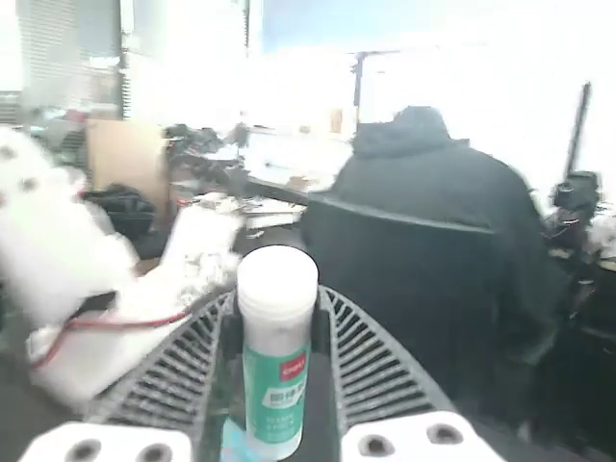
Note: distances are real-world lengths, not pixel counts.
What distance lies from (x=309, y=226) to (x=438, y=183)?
0.940ft

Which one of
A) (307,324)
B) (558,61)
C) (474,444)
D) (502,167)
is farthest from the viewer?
(558,61)

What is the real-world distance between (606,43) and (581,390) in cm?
143.2

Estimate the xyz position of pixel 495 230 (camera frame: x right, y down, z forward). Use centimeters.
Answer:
(32.6, 0.8, 74.3)

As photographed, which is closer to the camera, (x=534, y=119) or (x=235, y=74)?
(x=534, y=119)

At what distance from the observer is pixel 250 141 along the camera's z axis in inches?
115.90

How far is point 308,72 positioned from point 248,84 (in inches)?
22.26

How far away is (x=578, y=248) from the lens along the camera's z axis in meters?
1.13

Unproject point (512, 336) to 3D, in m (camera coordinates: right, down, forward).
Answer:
(0.451, 0.237, 0.944)

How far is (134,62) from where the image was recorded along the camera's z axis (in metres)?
2.84

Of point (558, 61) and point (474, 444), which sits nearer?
point (474, 444)

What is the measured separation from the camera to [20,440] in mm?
405

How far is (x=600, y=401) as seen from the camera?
1.42m

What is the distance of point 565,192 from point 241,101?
8.757 feet

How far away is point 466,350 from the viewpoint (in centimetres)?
79.0

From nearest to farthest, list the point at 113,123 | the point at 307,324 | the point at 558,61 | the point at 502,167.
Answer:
the point at 307,324 → the point at 502,167 → the point at 558,61 → the point at 113,123

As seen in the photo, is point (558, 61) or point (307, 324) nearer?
point (307, 324)

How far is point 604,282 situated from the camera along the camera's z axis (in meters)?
1.39

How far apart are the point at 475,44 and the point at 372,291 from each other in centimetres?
193.4

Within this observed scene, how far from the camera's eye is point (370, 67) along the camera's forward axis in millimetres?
2726

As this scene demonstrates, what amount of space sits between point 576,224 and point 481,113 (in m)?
1.34

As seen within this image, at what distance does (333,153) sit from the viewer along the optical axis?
269.9 centimetres

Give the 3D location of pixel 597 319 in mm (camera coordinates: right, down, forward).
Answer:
(953, 301, 1416)
